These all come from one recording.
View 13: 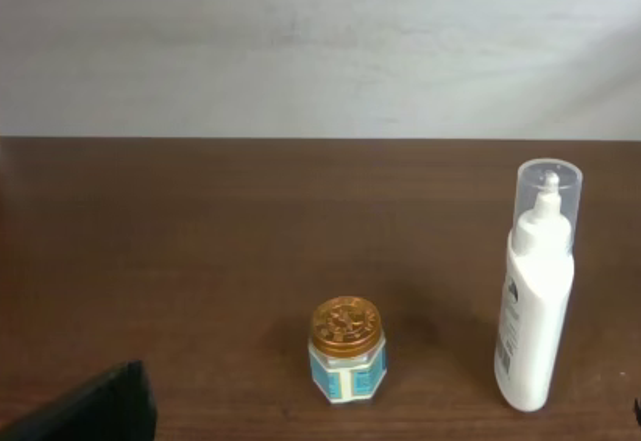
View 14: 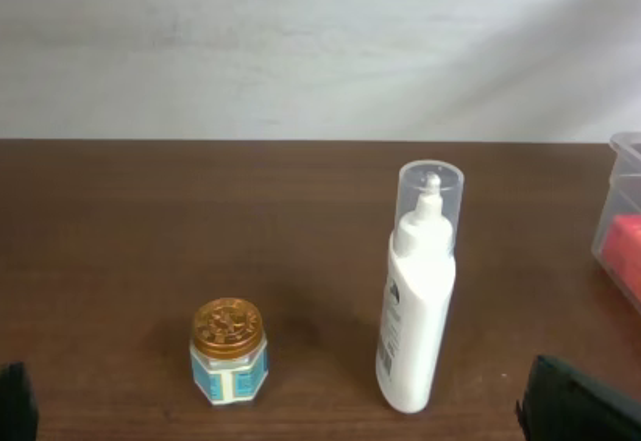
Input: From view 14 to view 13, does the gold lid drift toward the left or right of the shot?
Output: right
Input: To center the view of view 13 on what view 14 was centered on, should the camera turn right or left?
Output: right
